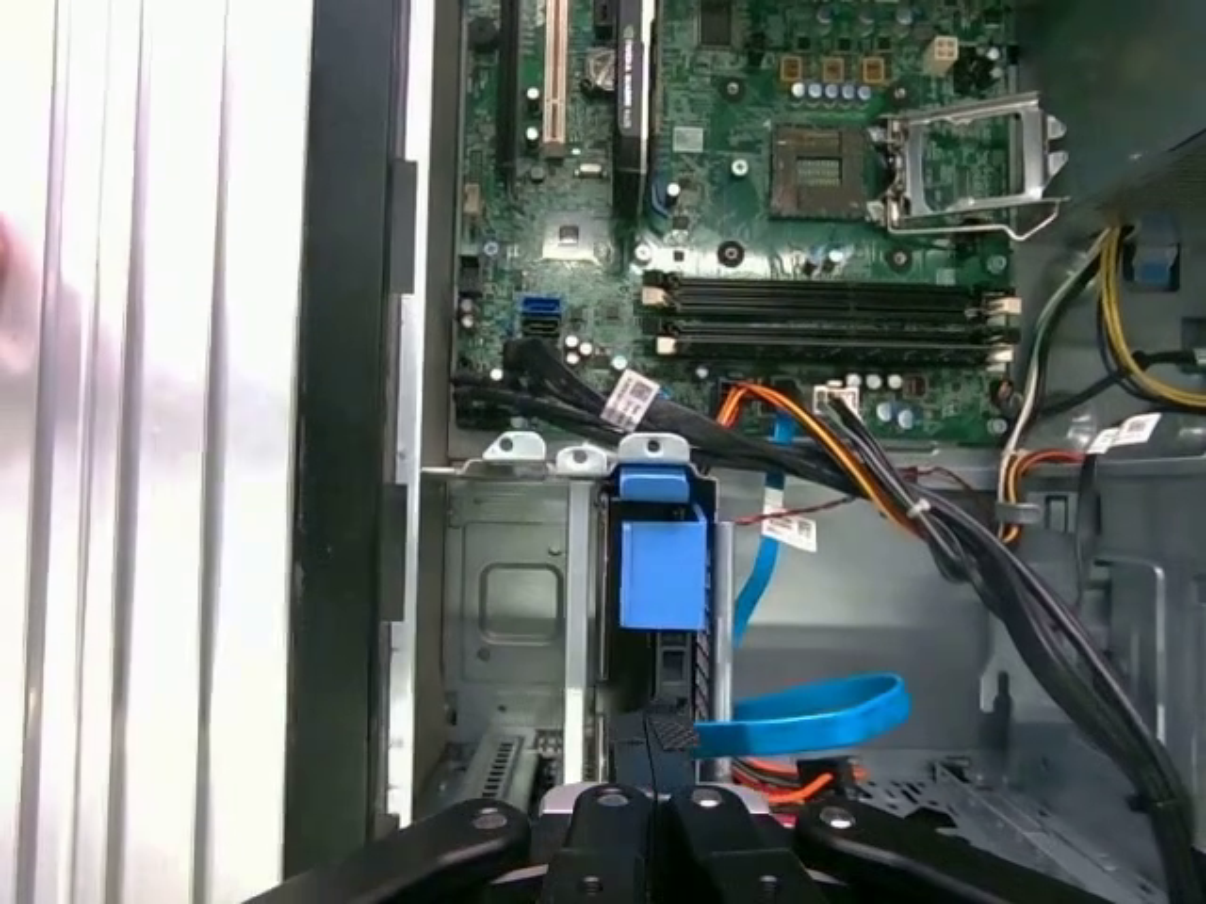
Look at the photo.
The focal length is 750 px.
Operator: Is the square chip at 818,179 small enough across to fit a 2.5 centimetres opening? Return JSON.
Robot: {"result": false}
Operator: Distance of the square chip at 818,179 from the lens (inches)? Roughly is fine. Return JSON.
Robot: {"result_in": 13}
